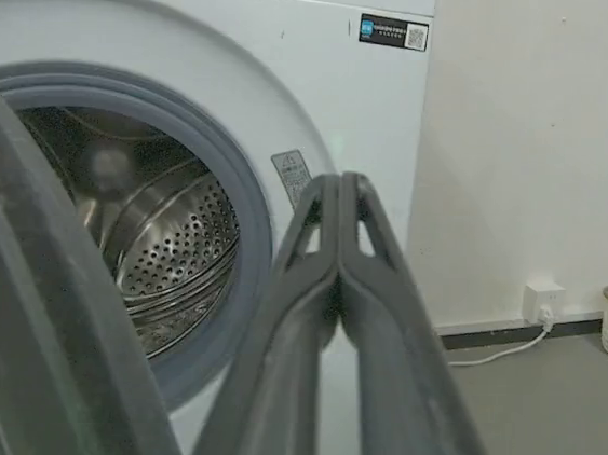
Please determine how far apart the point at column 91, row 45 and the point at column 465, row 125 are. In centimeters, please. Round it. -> They're about 85 centimeters apart.
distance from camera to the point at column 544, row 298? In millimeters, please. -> Maybe 1272 millimeters.
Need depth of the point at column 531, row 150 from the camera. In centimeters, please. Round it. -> Looks like 115 centimeters.
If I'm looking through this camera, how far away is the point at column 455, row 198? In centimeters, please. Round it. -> Looks like 115 centimeters.
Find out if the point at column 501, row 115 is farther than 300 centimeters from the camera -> No
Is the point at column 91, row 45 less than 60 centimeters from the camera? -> Yes
